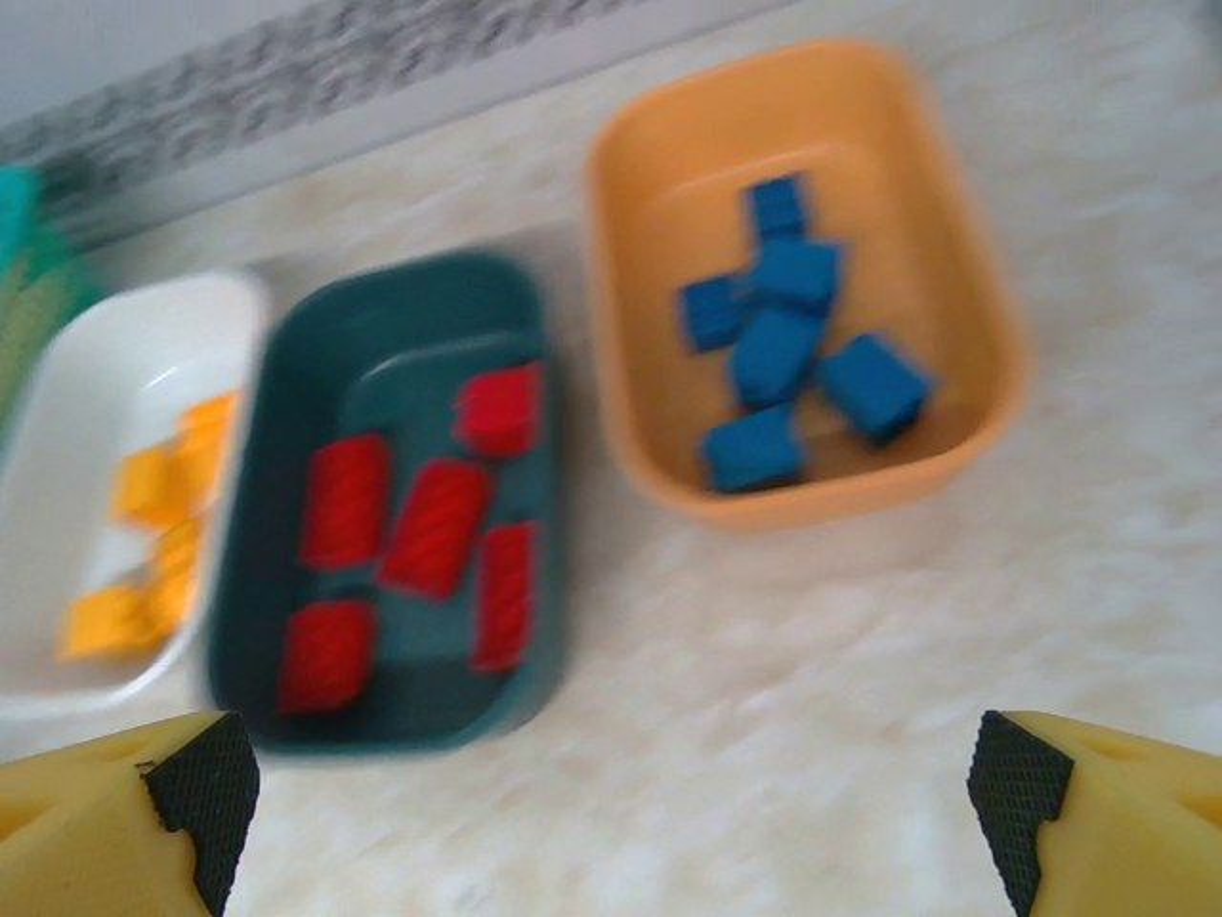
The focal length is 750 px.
With the red lego at pixel x=430, y=526 as the reference, is the blue legos at pixel x=787, y=344 down or up on screen?
A: down
B: up
Answer:
B: up
So the gripper opens to 67 millimetres. Is the red lego at pixel x=430, y=526 narrow enough for it?
A: Yes
B: No
Answer:
A: Yes
Toward the red lego at pixel x=430, y=526: must the yellow-orange legos at pixel x=153, y=516 shift left or right in the frame?
A: left
B: right
Answer:
B: right
